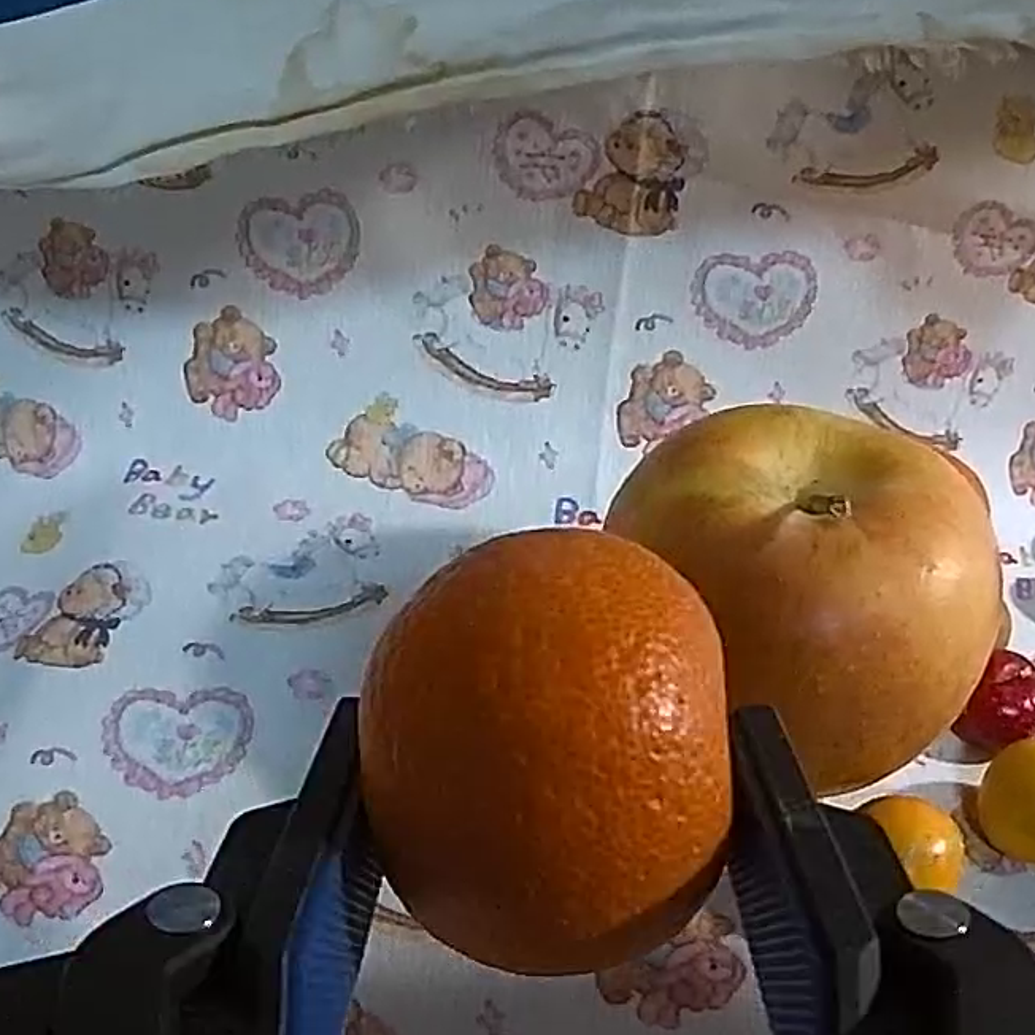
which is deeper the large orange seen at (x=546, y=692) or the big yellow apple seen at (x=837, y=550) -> big yellow apple
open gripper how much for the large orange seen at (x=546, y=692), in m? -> 0.037
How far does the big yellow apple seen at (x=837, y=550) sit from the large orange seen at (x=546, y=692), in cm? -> 9.0
